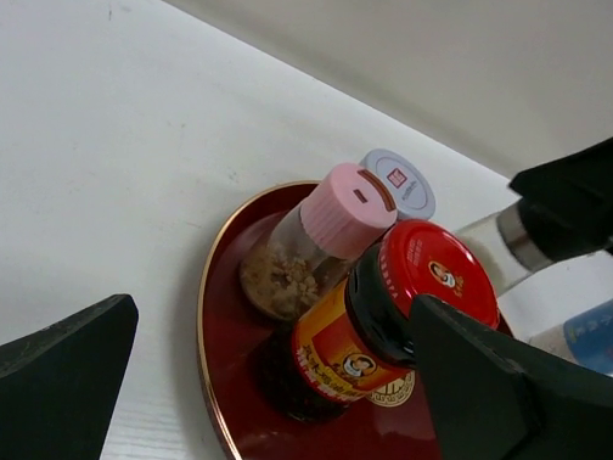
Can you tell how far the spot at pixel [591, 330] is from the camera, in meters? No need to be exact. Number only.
0.43
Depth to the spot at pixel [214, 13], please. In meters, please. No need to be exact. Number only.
0.52
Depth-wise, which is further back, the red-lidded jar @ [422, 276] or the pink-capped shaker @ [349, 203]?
pink-capped shaker
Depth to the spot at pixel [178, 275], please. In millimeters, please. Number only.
306
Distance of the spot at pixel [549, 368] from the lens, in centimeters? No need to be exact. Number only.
9
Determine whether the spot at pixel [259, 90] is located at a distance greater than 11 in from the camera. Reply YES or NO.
YES
